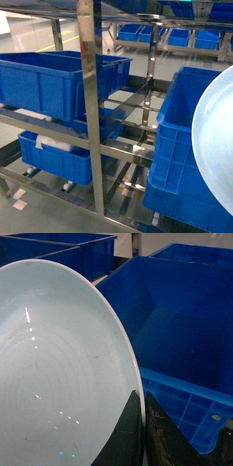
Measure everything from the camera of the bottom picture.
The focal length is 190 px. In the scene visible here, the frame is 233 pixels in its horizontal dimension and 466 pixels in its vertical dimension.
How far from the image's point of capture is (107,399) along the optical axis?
0.358ft

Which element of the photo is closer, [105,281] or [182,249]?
[105,281]

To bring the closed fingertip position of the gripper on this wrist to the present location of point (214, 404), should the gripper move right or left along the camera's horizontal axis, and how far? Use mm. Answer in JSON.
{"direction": "right", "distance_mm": 98}

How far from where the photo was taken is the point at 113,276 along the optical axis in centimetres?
49.9

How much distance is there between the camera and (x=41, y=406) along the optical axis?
5.12 inches

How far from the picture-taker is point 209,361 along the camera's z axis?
1.560ft

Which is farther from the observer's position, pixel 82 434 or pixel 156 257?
pixel 156 257

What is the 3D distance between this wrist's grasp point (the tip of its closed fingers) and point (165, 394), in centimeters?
15.8

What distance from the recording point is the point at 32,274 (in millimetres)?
122

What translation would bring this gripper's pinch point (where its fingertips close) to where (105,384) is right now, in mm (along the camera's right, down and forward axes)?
(-19, -5, 11)

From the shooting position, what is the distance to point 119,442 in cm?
6.5

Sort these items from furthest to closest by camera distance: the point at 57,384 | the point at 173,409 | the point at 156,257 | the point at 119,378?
1. the point at 156,257
2. the point at 173,409
3. the point at 57,384
4. the point at 119,378

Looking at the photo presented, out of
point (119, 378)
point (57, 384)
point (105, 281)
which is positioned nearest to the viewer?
point (119, 378)

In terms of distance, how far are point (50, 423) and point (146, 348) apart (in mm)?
426

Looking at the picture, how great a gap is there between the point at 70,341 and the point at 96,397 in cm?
4.0

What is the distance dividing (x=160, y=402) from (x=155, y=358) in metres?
0.24

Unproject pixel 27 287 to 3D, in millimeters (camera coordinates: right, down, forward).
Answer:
(-59, -41, 132)

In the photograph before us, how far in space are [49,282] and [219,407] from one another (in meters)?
0.21

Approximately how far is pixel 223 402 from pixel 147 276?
506mm

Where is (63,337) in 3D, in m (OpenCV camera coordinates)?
(-0.035, -0.008, 0.129)

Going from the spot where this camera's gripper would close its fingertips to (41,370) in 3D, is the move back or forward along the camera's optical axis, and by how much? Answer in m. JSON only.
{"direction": "forward", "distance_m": 0.033}

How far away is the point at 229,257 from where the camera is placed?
0.85 m

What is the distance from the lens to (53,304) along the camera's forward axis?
0.13 meters

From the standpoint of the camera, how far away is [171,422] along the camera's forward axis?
0.07 metres

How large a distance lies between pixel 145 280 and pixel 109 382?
1.901 feet

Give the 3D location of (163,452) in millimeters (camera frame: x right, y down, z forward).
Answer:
(16, 34, 63)

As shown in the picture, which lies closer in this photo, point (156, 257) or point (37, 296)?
point (37, 296)
